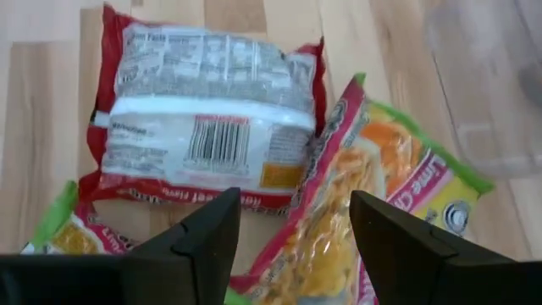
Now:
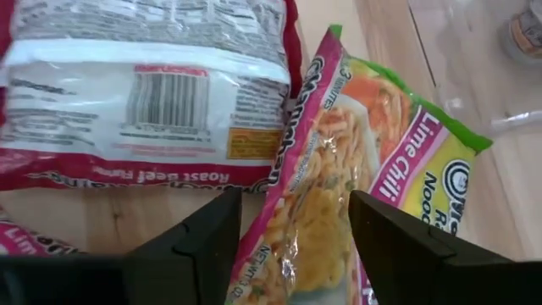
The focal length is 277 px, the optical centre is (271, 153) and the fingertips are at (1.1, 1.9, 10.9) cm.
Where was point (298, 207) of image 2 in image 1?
[313, 228]
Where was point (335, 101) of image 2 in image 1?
[353, 141]
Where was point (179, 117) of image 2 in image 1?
[225, 154]
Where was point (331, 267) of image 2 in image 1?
[334, 279]
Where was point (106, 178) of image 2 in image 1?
[169, 197]
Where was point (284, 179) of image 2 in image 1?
[304, 204]
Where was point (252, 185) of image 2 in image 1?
[279, 209]
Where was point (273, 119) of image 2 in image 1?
[299, 156]
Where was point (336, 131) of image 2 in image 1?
[351, 168]
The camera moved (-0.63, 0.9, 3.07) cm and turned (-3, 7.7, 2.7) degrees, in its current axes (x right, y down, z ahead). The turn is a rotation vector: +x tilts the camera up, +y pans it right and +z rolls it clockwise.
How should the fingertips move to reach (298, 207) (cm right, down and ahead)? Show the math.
Match in image 1: (313, 228)
Lens distortion: small
With the camera's turn undone = (313, 228) rotated by (3, -7.7, -2.7) degrees = (278, 211)
Disparity in x = 278 - 298 = -20 px
Pixels from centre = 278 - 271 = 7 px
Depth = (focal length · move right - pixels from centre · move ahead) / disparity = (277 · (-0.63) - 7 · 3.07) / (-20) = (-174.51 - 21.49) / (-20) = -196 / (-20) = 9.8 cm
Right of the camera = (x - centre x) · depth / focal length = (298 - 271) · 9.8 / 277 = 1.0 cm
Down from the camera = (y - centre y) · depth / focal length = (207 - 153) · 9.8 / 277 = 1.9 cm
Offset = (right, down, depth) - fingertips = (1.0, 1.9, 9.8) - (1.1, 1.9, 10.9) = (-0.1, 0.0, -1.1) cm
Between the fingers? yes
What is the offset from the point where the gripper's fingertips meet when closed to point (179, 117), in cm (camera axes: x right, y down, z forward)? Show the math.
Match in image 1: (225, 154)
Lens distortion: small
With the camera's turn undone = (225, 154) rotated by (3, -7.7, -2.7) degrees = (185, 142)
Disparity in y = 142 - 117 = 25 px
Pixels from centre = 142 - 153 = -11 px
Depth = (focal length · move down - pixels from centre · move ahead) / disparity = (277 · 0.9 - (-11) · 3.07) / 25 = (249.3 - (-33.77)) / 25 = 283.07 / 25 = 11.3 cm
Right of the camera = (x - centre x) · depth / focal length = (179 - 271) · 11.3 / 277 = -3.8 cm
Down from the camera = (y - centre y) · depth / focal length = (117 - 153) · 11.3 / 277 = -1.5 cm
Offset = (right, down, depth) - fingertips = (-3.8, -1.5, 11.3) - (1.1, 1.9, 10.9) = (-4.9, -3.4, 0.4) cm
Between the fingers? no
